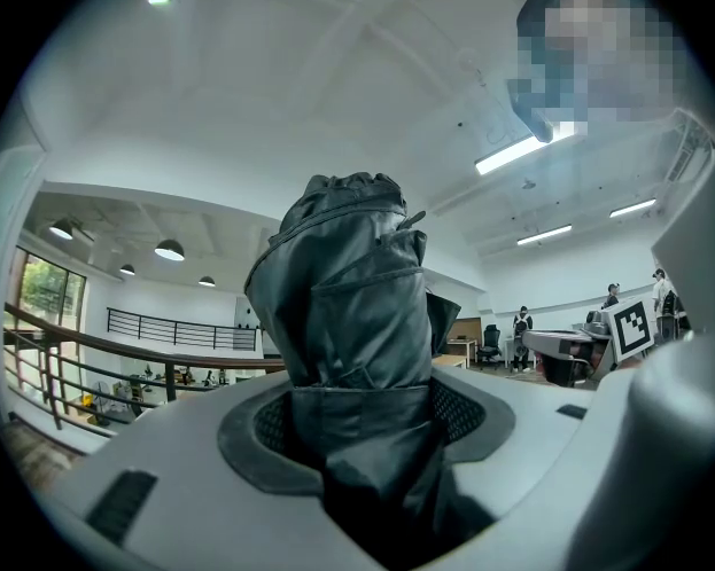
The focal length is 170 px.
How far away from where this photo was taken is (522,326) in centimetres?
304.3

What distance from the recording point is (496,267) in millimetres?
4426

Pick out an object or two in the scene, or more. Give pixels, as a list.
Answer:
- umbrella (344,326)

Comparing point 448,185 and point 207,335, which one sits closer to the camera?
point 448,185

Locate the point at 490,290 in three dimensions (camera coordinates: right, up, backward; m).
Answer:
(4.045, -0.161, -4.481)

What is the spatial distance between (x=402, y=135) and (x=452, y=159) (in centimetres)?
90.6

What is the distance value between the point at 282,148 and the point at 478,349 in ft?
20.84

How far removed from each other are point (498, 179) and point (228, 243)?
6.87 meters

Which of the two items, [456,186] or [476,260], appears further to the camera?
[476,260]

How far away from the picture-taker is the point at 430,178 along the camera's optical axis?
256.2 cm

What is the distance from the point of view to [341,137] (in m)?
2.02

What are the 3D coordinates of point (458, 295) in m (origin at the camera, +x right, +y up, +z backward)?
(3.385, -0.331, -5.301)

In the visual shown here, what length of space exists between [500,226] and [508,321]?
2.71m

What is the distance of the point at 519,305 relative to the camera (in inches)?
150.40

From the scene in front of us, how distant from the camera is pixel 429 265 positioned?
2.71 metres

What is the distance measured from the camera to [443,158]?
2.16 metres

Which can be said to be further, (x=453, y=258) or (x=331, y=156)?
(x=453, y=258)

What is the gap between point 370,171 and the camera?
227.7 cm
